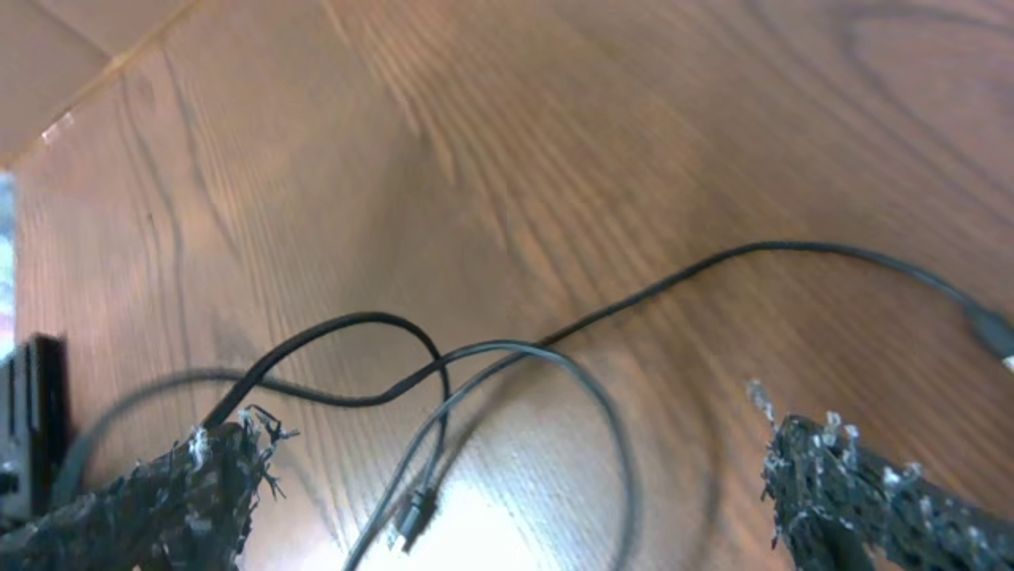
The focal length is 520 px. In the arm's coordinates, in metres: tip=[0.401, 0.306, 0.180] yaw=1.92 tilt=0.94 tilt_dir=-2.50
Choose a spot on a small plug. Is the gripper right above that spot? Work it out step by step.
Small plug: at (417, 513)
Where the gripper would land: (641, 513)
Error right in the image: about -0.123 m
Error up in the image: about 0.002 m
Image right, in the arm's axes = (cos(yaw), sin(yaw)) = (cos(1.92), sin(1.92)) = (-0.342, 0.940)
Image up, in the arm's axes = (-sin(yaw), cos(yaw)) = (-0.940, -0.342)
Move = error right * image right + error up * image up = -0.123 * (-0.342, 0.940) + 0.002 * (-0.940, -0.342) = (0.040, -0.116) m
Goal = tip + move = (0.401, 0.306) + (0.040, -0.116) = (0.441, 0.190) m
Distance to move = sqrt(0.040^2 + (-0.116)^2) = 0.123 m
Lined up (within 0.02 m)? 0.123 >= 0.02, so no
